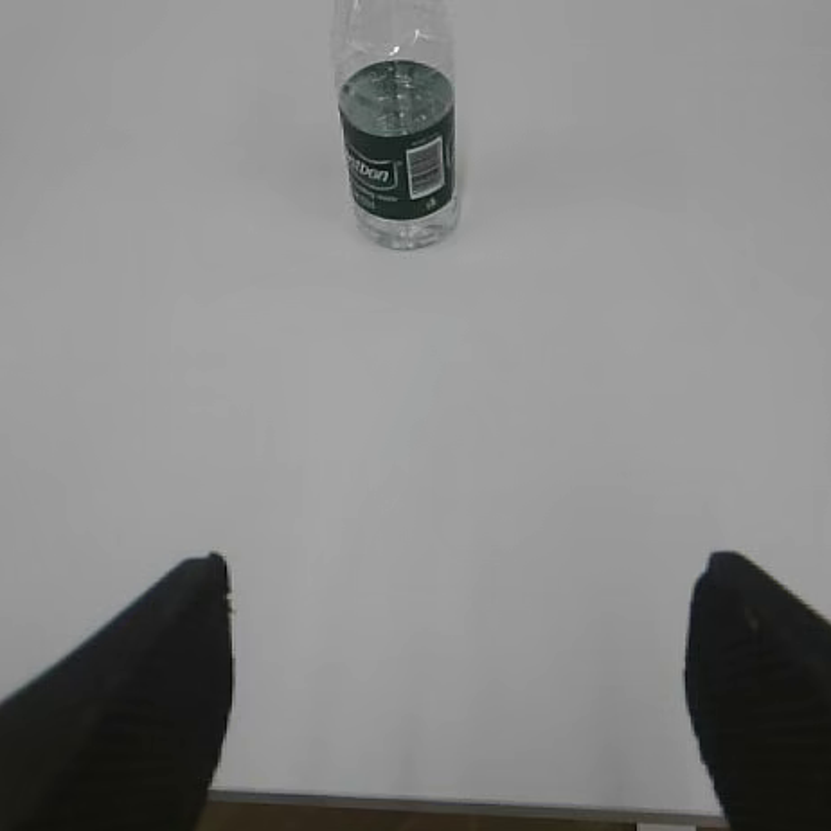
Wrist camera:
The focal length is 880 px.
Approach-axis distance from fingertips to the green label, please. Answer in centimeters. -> Around 35.5 cm.
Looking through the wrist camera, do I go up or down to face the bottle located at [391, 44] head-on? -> Up.
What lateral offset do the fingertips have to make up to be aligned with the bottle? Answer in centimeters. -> 2.1 cm left.
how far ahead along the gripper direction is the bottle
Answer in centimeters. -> Around 33.4 cm.
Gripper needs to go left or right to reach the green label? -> Left.
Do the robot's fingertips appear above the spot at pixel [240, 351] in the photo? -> No.
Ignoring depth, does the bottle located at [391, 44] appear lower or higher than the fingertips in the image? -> Higher.
